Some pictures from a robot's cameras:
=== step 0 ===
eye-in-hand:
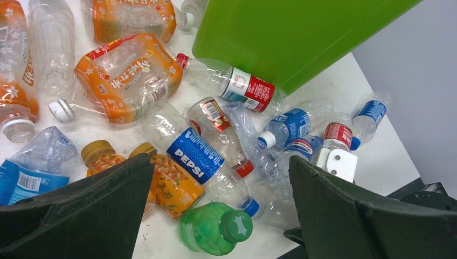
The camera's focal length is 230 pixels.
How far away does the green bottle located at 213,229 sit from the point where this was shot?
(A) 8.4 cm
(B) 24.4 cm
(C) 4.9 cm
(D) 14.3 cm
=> B
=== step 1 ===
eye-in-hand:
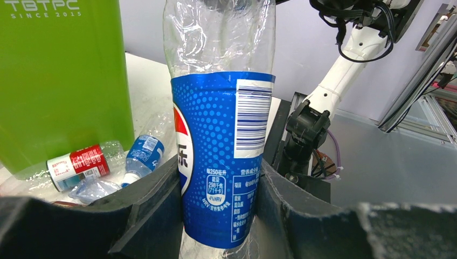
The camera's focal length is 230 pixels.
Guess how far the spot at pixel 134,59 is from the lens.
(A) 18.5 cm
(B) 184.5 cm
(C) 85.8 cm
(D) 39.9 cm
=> C
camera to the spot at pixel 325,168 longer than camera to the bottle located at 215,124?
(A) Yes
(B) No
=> A
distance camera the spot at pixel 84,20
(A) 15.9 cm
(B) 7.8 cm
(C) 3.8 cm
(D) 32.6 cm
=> D
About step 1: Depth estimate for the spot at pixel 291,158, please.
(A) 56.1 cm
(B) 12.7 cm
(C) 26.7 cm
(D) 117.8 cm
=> A
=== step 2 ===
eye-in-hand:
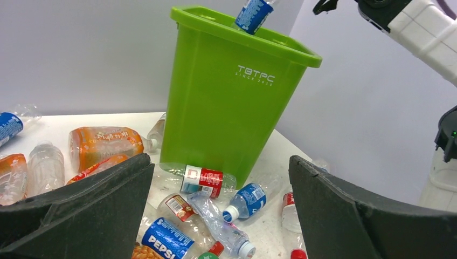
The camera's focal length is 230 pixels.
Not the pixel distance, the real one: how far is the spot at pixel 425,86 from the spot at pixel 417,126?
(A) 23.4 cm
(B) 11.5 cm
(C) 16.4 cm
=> B
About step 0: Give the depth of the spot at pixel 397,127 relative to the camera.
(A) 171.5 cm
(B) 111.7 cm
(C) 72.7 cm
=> C
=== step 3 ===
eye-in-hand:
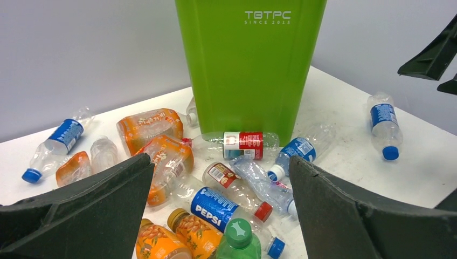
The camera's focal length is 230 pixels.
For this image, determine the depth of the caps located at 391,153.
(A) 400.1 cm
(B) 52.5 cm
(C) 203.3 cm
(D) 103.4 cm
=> B
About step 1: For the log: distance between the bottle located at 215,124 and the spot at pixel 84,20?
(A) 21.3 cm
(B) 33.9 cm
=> B
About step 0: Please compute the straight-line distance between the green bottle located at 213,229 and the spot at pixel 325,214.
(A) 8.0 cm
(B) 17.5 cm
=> B
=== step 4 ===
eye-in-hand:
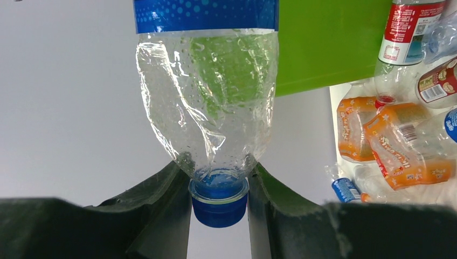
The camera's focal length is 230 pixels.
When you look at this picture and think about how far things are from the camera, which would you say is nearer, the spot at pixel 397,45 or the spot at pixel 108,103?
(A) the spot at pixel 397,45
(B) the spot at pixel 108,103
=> A
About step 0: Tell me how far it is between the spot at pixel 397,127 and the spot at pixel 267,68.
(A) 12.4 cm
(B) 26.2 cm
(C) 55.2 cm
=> C
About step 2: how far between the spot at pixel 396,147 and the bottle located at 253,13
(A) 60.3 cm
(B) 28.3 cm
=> A
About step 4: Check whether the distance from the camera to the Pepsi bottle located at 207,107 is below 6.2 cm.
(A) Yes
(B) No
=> B
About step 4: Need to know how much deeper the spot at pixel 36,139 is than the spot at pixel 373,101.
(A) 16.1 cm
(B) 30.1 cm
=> A
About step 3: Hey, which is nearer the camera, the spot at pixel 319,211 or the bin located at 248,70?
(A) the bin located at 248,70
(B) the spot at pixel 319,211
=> B
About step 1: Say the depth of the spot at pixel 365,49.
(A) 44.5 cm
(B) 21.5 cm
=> A
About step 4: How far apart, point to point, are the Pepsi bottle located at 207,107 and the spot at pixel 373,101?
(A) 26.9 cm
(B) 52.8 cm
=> B
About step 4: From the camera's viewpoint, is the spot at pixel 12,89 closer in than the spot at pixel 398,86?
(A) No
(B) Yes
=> A
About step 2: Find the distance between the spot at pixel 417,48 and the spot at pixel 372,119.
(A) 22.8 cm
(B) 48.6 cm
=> B
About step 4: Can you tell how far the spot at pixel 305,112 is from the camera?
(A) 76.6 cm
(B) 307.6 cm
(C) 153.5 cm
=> A
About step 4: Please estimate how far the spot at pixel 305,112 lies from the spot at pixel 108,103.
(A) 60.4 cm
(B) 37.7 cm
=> A
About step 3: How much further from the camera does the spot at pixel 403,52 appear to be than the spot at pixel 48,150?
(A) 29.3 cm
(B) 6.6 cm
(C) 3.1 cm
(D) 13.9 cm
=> D
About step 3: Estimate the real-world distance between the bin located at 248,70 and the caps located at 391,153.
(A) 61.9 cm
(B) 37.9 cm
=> B
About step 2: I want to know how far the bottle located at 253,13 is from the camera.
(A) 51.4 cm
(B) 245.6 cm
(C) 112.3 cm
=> A
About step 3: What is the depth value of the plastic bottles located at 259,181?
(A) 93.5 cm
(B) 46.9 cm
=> B
